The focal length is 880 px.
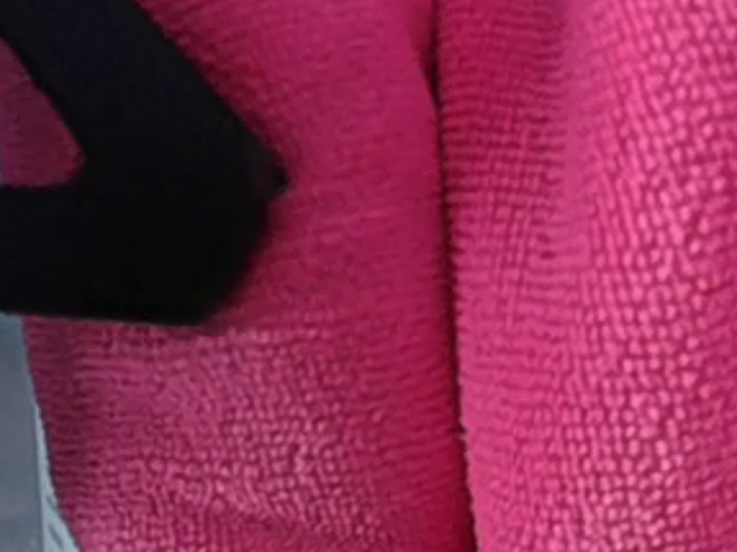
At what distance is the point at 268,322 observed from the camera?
0.227ft

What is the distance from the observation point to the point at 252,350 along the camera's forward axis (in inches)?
2.74

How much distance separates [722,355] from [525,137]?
24 millimetres

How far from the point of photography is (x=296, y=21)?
0.068 metres

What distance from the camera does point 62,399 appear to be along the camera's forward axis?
0.243ft

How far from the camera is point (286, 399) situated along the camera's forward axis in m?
0.070

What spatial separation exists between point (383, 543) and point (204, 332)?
0.077 ft

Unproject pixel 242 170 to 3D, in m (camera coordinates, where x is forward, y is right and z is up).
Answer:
(0.065, -0.010, 0.008)

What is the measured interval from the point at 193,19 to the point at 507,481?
46 mm

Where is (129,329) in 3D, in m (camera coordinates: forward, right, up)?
(0.071, -0.020, -0.005)

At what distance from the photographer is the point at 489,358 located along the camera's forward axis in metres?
0.073

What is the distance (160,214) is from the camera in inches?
2.52

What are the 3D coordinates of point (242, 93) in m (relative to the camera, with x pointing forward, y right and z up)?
(0.068, -0.010, 0.015)

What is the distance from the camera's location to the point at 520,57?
72 mm

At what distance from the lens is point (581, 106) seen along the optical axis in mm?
66

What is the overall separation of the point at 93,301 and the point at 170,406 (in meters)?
0.013

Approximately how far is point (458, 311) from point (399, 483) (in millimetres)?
16
